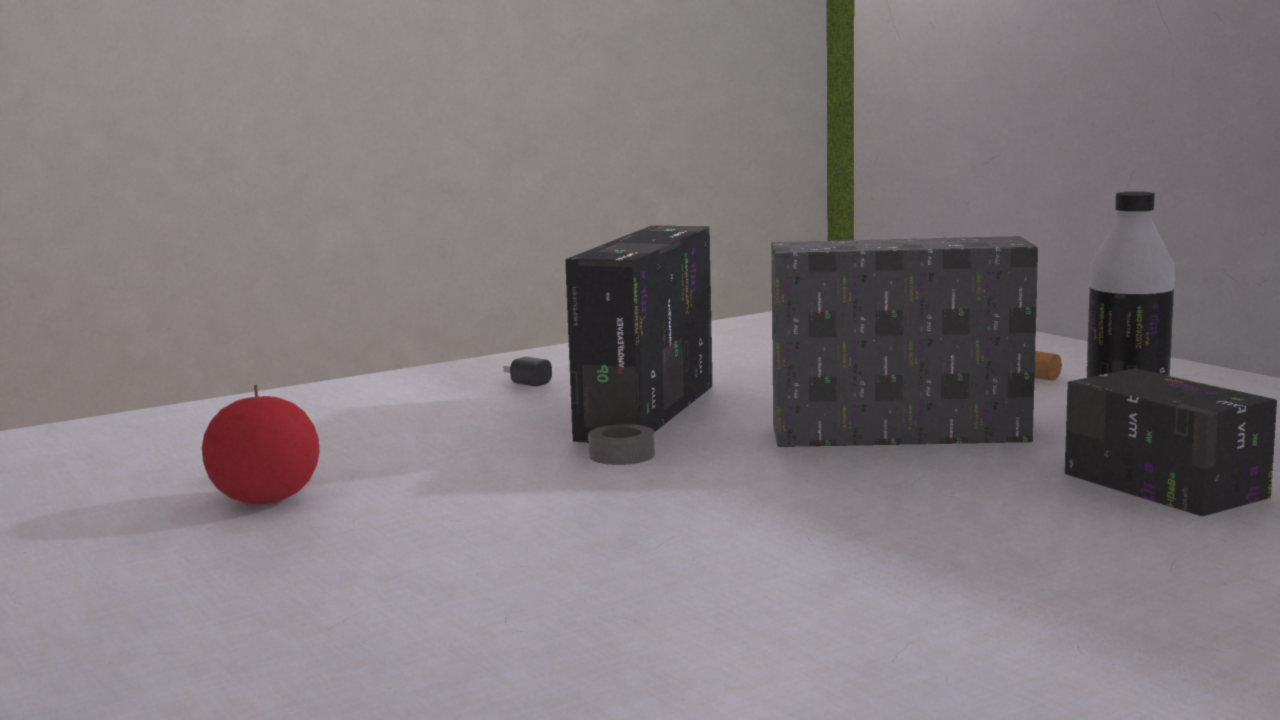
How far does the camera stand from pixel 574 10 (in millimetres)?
4040

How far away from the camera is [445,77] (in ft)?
12.554

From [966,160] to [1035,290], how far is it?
0.540 metres

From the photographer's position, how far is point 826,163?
4.714m

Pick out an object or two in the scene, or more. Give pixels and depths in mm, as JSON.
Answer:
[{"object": "box", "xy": [1171, 440], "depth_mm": 1021}, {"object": "charger", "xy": [530, 371], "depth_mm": 1432}]

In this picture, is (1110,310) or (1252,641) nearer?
(1252,641)

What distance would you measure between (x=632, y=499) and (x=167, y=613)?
34.0 cm

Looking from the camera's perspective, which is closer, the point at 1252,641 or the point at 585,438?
the point at 1252,641

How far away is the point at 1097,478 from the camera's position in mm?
1084

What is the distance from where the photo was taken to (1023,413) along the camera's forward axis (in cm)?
119.4

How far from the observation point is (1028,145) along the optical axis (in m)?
1.603

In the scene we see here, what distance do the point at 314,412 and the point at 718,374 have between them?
39.0 centimetres

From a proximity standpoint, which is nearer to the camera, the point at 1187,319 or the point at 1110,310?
the point at 1110,310

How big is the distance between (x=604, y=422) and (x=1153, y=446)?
430 millimetres

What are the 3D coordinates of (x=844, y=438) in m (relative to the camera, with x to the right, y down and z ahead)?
(0.164, 0.063, 1.204)

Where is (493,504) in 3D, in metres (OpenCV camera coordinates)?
(-0.106, 0.104, 1.081)

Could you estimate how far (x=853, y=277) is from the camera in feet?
3.857

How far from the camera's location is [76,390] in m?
3.364
